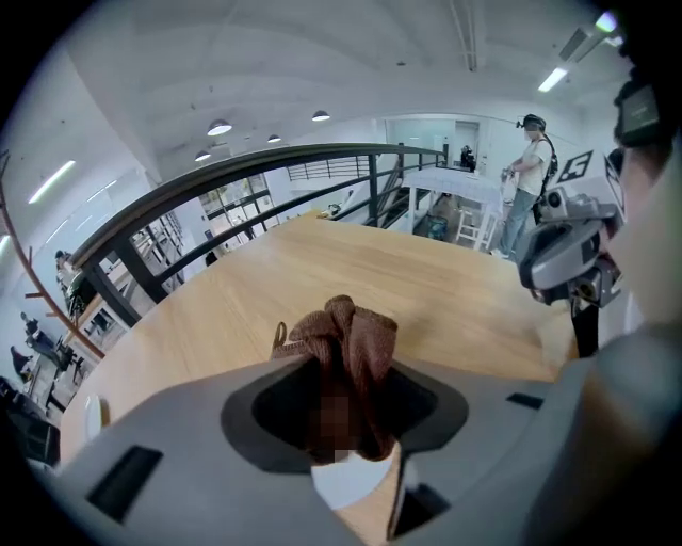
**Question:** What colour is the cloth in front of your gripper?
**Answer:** The cloth is brown.

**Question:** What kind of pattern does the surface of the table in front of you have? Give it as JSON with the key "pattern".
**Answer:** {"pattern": "wood grain"}

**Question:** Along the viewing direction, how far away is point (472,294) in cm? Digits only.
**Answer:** 21.3

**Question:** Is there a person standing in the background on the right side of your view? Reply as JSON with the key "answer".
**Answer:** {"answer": "yes"}

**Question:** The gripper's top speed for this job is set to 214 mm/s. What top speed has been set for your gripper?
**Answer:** 214 mm/s

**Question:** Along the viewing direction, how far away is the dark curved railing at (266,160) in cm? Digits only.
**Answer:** 45.0

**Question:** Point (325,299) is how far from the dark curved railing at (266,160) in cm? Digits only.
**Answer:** 52.0

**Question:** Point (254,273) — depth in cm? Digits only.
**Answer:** 32.9

